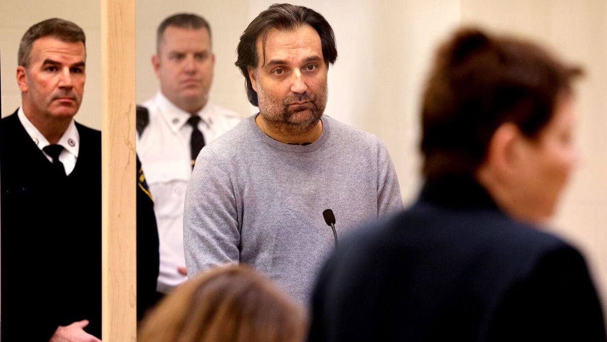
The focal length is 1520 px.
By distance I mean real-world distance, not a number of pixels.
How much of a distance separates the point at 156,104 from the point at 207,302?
5696 mm

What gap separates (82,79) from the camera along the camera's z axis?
19.6 feet

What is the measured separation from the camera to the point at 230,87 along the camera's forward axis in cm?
810

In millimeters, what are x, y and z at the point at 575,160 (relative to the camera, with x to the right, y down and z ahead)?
(347, -13, 1937)

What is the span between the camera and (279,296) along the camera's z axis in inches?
84.4

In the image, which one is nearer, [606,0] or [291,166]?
[291,166]

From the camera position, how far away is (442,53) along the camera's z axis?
2.01 metres

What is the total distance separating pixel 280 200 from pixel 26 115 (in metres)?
1.71

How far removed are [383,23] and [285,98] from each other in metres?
3.27

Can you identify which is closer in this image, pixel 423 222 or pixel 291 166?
pixel 423 222

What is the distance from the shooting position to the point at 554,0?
22.2 ft

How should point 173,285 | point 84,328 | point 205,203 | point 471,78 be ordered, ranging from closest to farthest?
point 471,78, point 205,203, point 84,328, point 173,285

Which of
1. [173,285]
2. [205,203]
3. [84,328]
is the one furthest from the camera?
[173,285]

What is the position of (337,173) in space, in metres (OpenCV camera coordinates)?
(0.10, 0.01, 4.56)

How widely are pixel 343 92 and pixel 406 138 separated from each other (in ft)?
1.39

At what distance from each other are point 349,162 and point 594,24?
2233 millimetres

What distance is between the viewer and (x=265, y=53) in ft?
15.2

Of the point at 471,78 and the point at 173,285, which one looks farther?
the point at 173,285

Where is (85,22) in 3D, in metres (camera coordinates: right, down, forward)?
(-1.01, -0.69, 7.04)

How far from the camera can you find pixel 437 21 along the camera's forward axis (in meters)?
7.56

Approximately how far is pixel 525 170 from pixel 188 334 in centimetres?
49

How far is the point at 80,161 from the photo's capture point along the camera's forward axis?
18.7 feet

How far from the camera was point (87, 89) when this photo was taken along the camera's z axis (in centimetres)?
722
